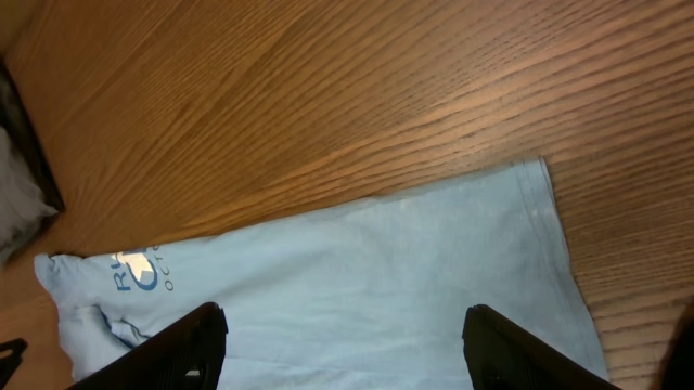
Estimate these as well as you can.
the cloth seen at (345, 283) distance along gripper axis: 18.0 centimetres
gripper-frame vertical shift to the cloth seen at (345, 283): 13.1 centimetres down
